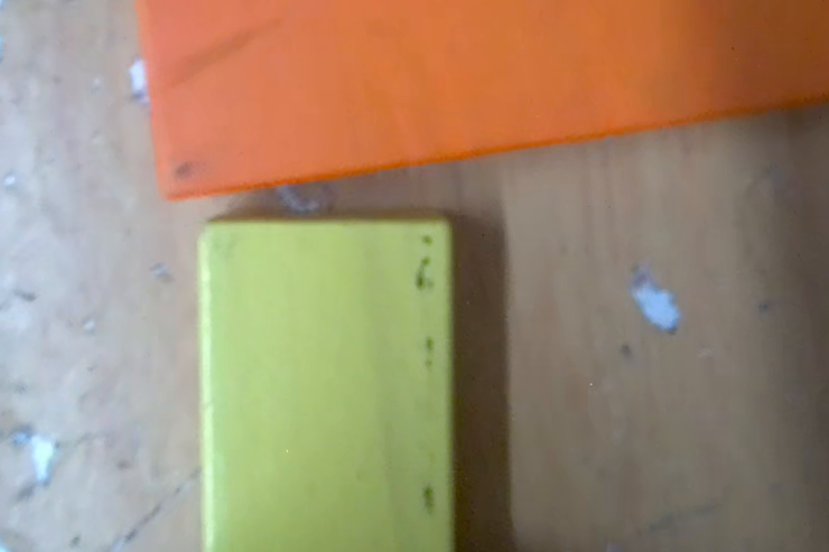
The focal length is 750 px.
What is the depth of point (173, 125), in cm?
8.5
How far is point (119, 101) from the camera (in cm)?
9.9
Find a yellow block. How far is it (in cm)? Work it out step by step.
Position in the image: (327, 297)
Edge pixels: (205, 541), (452, 539)
Size in the image = sqrt((452 - 205)^2 + (541 - 539)^2) = 247 px
True size ≈ 2.8 cm
Depth = focal length * true size / size in the image = 750 * 2.8 / 247 = 8.5 cm
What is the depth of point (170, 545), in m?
0.10
